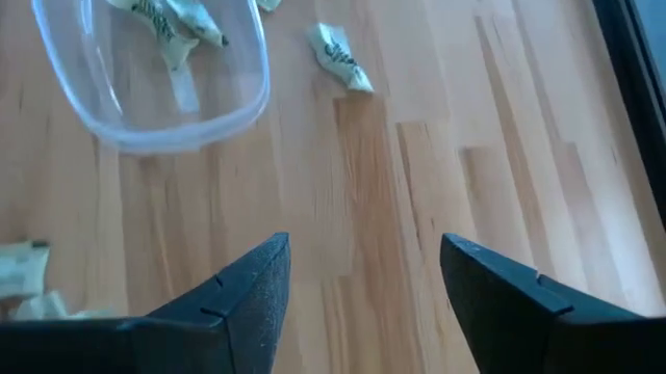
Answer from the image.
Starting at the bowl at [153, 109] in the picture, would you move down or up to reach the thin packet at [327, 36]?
up
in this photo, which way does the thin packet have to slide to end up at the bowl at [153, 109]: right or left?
left
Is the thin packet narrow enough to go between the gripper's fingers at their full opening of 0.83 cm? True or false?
false
